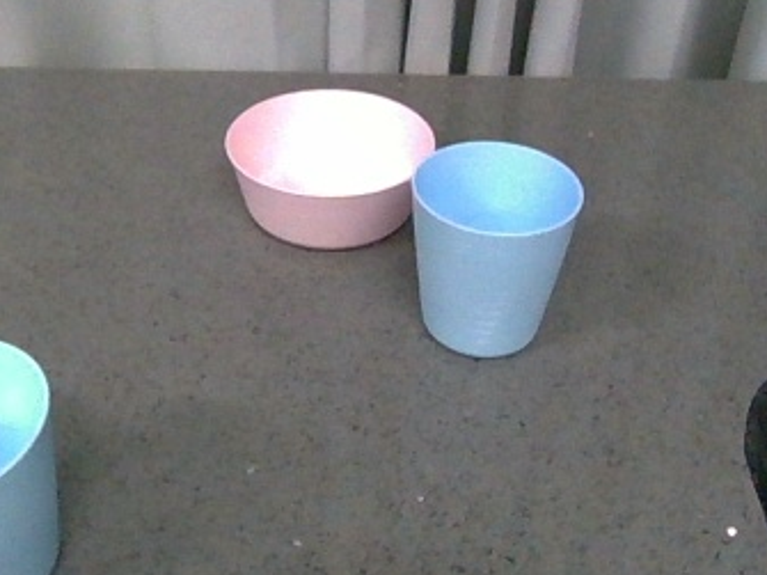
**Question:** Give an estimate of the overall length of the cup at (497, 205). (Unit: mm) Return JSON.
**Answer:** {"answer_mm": 103}

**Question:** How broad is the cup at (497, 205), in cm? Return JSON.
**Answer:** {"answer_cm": 6.5}

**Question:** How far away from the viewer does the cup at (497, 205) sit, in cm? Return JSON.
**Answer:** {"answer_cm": 45.4}

